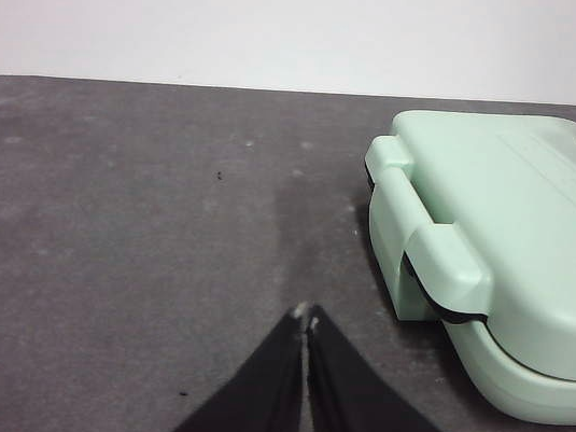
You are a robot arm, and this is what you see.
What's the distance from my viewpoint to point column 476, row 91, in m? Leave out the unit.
0.733
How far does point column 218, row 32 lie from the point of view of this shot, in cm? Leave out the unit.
66.5
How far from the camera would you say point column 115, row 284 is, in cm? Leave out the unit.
32.4
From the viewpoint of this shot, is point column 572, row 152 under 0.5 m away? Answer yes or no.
Yes.
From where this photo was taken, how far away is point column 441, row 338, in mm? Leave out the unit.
301
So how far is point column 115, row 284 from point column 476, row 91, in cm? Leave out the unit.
61.7
